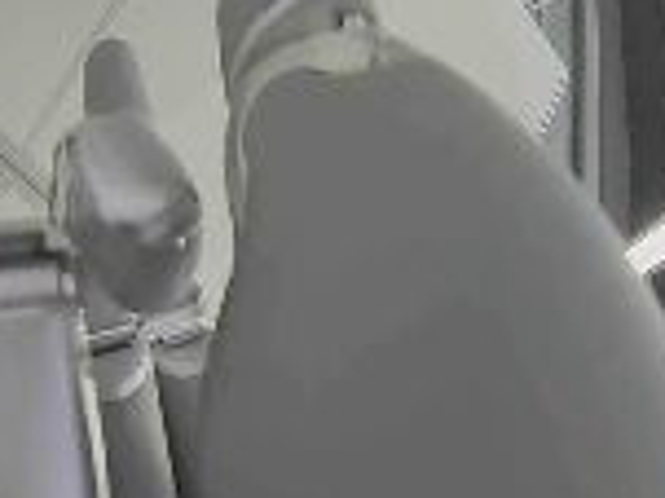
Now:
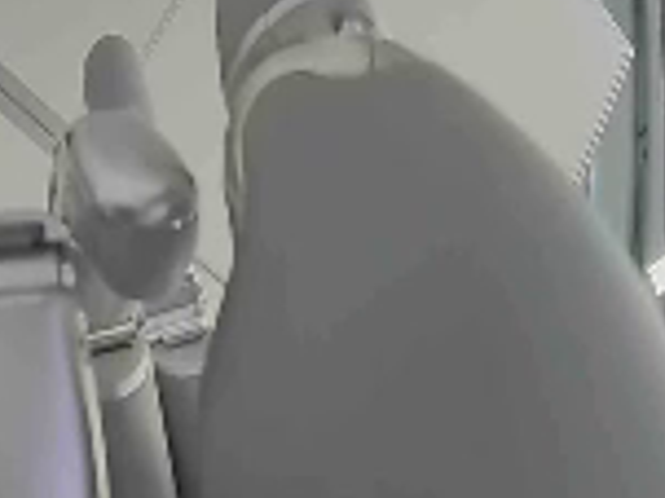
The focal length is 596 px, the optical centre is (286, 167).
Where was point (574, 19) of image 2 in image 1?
[514, 42]
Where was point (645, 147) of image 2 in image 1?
[579, 169]
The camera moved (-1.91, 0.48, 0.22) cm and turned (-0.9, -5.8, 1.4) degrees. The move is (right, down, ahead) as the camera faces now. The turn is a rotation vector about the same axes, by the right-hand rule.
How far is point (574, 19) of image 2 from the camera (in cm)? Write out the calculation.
Match in image 1: (514, 42)
Lens distortion: too large to triangulate
Depth by eye ≈ 139.6 cm
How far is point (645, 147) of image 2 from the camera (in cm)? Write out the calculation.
Match in image 1: (579, 169)
Lens distortion: too large to triangulate
Depth by eye ≈ 251.7 cm
